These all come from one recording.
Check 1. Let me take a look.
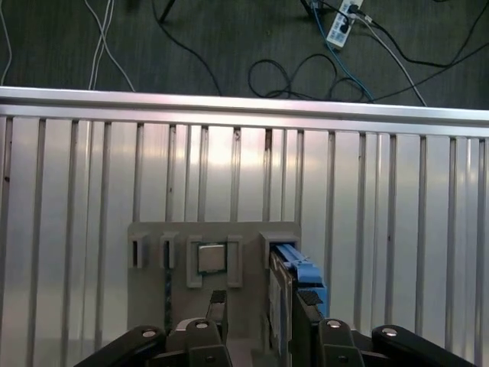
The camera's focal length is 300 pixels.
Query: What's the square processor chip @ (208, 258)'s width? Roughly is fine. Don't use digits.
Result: Thirty-one millimetres
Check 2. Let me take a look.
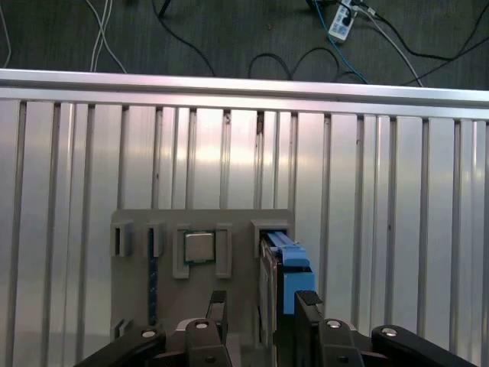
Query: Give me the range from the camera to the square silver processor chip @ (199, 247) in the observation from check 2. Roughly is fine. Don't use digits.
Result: Three hundred thirty-five millimetres
